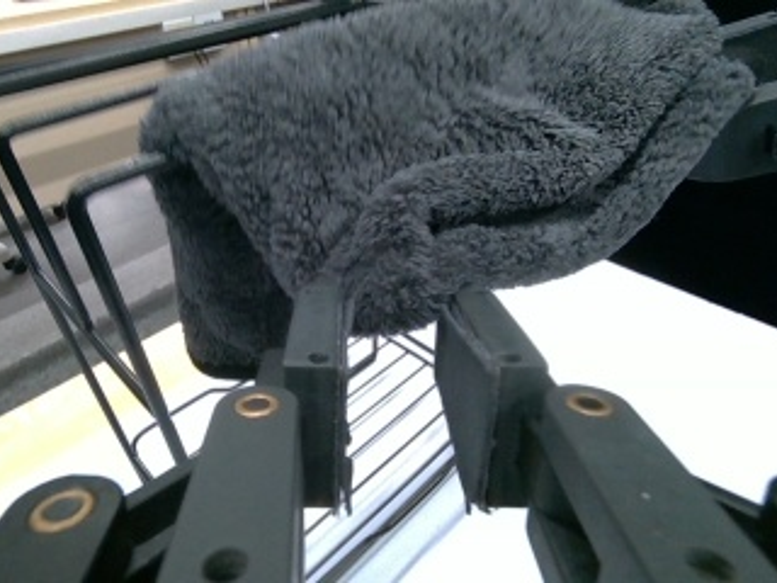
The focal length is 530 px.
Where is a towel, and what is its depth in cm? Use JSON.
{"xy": [435, 146], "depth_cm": 13.7}
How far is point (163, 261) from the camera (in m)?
1.651
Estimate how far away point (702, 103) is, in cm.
13.2
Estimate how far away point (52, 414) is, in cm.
42.4
